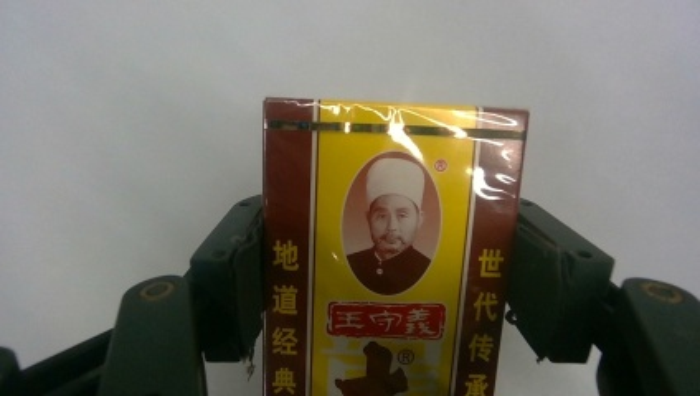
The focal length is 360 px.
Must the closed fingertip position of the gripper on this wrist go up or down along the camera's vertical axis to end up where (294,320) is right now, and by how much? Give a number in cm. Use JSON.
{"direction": "down", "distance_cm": 2.3}

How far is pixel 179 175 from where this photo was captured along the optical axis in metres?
0.13

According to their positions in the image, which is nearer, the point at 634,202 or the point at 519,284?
the point at 519,284

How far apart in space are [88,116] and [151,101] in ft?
0.08

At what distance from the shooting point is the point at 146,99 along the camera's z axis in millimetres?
134

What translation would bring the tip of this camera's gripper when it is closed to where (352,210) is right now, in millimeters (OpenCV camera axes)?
(-8, -4, -33)

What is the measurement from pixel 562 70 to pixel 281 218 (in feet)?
0.38

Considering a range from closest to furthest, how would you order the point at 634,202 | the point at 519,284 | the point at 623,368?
1. the point at 623,368
2. the point at 519,284
3. the point at 634,202

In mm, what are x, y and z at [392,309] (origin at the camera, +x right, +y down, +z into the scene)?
(10, 26, 84)

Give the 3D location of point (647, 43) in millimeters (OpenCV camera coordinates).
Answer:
(107, -55, 128)

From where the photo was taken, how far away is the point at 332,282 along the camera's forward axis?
0.272ft

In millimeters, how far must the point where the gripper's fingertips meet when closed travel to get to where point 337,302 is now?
36

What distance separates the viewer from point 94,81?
0.443 feet

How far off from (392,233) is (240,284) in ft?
0.11

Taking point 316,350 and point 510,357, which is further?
point 510,357

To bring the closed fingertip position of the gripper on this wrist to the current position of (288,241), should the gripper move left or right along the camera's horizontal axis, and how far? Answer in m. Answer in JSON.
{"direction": "left", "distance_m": 0.023}

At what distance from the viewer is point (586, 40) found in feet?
0.42

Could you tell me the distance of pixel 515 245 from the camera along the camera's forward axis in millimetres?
81

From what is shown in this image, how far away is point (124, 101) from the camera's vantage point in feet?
0.44

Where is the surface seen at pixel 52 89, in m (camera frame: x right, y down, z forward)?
(-0.113, -0.041, 0.136)

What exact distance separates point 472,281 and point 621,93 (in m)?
0.10

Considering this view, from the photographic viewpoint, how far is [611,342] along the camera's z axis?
63 millimetres

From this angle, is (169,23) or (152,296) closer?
(152,296)

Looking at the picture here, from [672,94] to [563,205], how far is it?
55 millimetres

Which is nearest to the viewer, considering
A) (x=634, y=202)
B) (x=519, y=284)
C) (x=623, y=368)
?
(x=623, y=368)

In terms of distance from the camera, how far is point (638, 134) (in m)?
0.13

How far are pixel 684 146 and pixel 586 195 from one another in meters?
0.04
